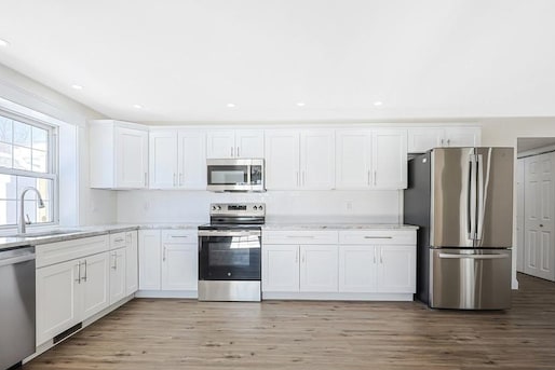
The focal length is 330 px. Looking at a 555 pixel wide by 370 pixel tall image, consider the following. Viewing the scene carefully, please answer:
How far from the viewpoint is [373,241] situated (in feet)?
13.4

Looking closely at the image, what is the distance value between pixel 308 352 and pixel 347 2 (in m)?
2.56

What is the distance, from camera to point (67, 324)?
2809 mm

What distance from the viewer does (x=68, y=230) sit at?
11.2ft

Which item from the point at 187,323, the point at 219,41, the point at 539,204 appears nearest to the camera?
the point at 219,41

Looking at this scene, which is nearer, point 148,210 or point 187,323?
point 187,323

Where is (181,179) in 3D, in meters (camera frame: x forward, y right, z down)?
(4.52, -1.32, -0.07)

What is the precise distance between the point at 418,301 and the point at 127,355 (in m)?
3.32

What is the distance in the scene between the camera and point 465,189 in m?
3.71

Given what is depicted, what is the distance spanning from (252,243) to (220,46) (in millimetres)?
2387

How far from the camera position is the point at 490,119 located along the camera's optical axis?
4.70 meters

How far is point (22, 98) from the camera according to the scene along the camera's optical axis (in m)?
3.09

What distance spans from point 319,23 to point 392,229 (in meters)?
2.74

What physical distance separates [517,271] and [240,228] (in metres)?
5.20

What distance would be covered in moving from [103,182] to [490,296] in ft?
15.8

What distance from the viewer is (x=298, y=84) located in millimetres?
3291

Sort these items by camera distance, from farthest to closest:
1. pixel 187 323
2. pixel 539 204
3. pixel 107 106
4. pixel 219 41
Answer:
pixel 539 204 → pixel 107 106 → pixel 187 323 → pixel 219 41

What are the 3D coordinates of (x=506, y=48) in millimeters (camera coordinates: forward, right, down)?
(2549, 1749, -1043)

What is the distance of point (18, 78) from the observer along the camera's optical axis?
306 centimetres

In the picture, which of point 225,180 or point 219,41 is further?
point 225,180

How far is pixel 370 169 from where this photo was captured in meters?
4.42

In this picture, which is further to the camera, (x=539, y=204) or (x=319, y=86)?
(x=539, y=204)

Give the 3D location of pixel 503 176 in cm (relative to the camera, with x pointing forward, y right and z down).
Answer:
(372, 255, -9)
